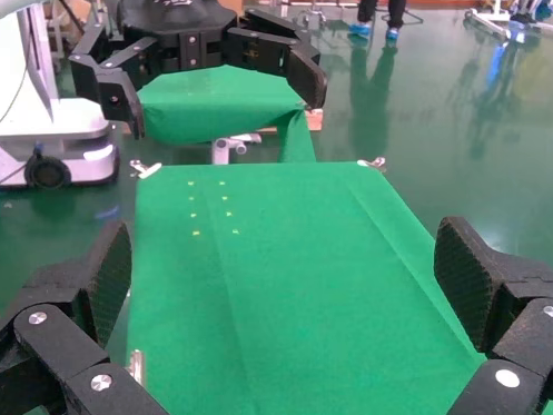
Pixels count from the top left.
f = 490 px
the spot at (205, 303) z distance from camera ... 29.2 inches
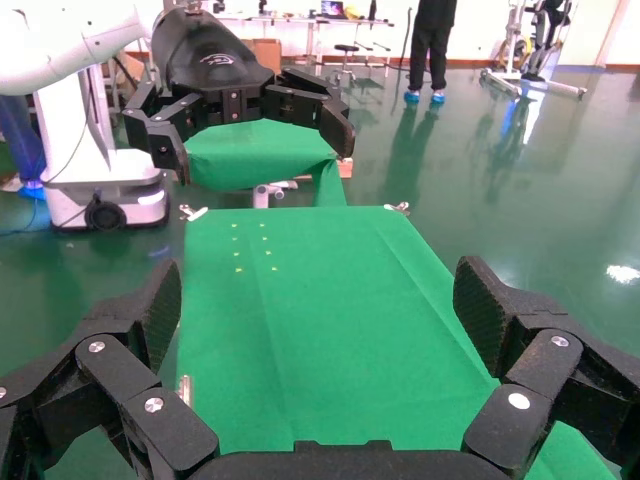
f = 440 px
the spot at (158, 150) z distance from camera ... 10.3 inches
